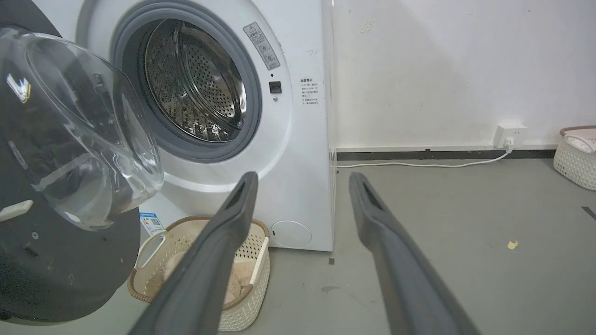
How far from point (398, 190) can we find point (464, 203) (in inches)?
8.41

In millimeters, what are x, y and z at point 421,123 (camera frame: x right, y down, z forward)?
(507, -170, 927)

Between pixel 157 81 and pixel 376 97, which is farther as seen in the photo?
pixel 376 97

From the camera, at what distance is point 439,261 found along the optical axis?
605mm

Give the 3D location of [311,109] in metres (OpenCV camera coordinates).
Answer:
(0.026, -0.103, 0.426)

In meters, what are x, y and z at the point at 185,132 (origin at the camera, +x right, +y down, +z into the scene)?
(-0.291, -0.085, 0.597)

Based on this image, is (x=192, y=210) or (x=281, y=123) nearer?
(x=281, y=123)

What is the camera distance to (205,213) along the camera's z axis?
2.088 feet

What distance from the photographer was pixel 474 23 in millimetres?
727

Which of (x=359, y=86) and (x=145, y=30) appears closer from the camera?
(x=145, y=30)

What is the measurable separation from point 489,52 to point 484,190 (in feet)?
1.59

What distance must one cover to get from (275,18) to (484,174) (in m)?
0.96

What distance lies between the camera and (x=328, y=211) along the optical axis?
1.807 feet

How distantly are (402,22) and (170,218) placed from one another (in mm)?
981

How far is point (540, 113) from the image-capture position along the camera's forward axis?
0.83 metres

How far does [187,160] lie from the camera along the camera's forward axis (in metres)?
0.57

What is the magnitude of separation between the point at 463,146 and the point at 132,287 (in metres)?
1.19

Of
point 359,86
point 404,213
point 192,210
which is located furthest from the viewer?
point 359,86

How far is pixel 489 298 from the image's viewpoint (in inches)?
20.01

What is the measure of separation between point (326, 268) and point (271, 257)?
163 mm

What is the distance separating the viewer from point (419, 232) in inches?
27.23

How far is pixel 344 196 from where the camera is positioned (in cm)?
86.5

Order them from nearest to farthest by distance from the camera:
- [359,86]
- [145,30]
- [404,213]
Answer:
[145,30] → [404,213] → [359,86]
